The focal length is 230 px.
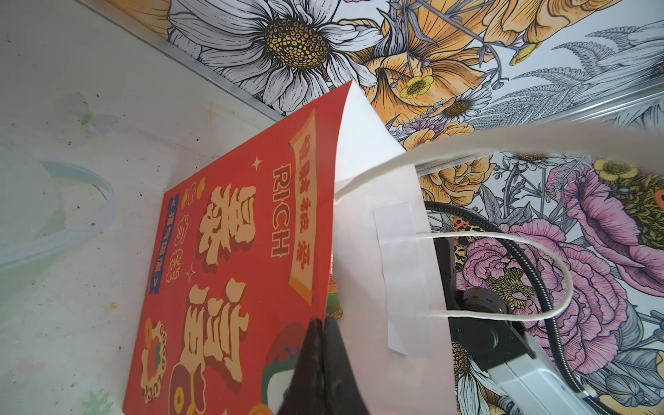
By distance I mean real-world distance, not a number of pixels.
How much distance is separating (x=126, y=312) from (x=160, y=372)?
0.097 m

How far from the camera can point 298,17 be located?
0.339 m

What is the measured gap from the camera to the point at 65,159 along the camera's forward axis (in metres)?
0.230

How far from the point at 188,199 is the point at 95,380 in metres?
0.175

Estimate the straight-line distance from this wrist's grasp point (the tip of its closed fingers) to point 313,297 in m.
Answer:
0.014

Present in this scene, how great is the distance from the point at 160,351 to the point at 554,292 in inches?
30.63

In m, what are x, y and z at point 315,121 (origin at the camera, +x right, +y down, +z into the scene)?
(-0.005, -0.040, 0.127)

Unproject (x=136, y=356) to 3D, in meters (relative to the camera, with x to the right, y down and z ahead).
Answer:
(-0.183, 0.143, 0.227)

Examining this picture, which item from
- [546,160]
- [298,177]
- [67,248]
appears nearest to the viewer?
[298,177]

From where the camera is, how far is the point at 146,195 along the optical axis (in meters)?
0.277

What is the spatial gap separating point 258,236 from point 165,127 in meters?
0.270

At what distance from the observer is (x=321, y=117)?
0.409ft

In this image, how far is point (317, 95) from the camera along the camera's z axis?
48.4cm

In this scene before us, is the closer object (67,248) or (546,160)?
(67,248)

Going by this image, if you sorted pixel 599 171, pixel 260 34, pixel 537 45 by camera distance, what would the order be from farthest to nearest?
pixel 599 171 > pixel 537 45 > pixel 260 34

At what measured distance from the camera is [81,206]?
0.231 meters

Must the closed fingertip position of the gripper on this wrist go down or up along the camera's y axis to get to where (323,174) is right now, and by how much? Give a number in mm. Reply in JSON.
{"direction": "up", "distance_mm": 62}

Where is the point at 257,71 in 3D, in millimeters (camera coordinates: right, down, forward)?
(-120, -217, 421)

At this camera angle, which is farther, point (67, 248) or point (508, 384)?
point (508, 384)

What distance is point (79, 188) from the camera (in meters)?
0.233

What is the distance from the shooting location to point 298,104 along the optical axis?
50.3 cm

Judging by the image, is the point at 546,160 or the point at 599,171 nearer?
the point at 599,171

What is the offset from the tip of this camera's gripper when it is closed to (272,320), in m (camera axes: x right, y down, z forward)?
(-0.024, 0.002, 0.016)

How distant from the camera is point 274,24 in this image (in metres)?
0.345

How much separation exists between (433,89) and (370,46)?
18.3 centimetres

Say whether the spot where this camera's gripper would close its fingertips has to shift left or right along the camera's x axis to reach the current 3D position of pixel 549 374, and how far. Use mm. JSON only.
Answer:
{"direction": "right", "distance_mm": 235}

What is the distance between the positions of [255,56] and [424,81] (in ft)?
1.060
